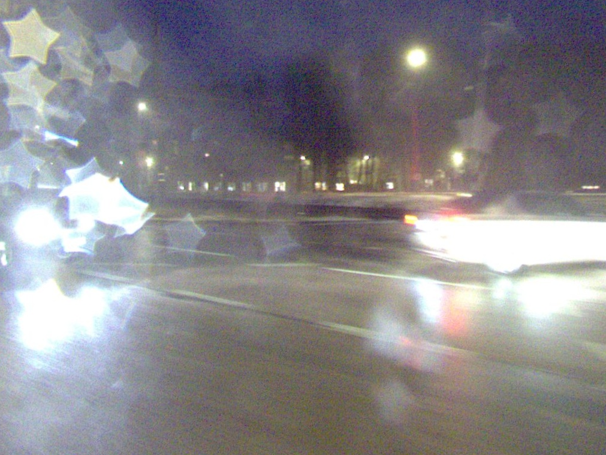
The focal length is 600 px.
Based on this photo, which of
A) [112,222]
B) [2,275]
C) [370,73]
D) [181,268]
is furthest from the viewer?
[370,73]

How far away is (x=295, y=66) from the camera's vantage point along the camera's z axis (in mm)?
75209

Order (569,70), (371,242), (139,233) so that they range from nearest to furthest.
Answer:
(371,242)
(139,233)
(569,70)

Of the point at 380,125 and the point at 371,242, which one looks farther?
the point at 380,125

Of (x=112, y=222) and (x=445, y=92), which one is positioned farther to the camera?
(x=445, y=92)

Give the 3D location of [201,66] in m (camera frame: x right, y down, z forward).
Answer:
(-5.46, -8.42, 31.74)

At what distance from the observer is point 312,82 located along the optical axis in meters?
65.1

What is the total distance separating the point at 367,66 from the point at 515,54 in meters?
16.3

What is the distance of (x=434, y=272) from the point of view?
10.3m

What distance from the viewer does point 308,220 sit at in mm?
22230

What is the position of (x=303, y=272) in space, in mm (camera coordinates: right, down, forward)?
(11, 768, 10729)

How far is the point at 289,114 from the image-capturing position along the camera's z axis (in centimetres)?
7498

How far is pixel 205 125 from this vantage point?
7736 cm

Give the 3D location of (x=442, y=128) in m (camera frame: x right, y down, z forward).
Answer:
(14.71, -10.18, 62.84)

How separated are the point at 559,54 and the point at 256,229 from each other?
36573 mm

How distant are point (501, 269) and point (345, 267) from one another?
8.99 feet

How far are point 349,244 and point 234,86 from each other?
63404 millimetres

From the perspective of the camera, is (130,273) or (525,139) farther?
(525,139)

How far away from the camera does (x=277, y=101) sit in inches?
2884

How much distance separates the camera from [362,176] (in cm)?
6164

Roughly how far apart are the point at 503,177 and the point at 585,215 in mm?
45273

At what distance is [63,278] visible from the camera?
32.2 ft

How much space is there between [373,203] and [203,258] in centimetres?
2248
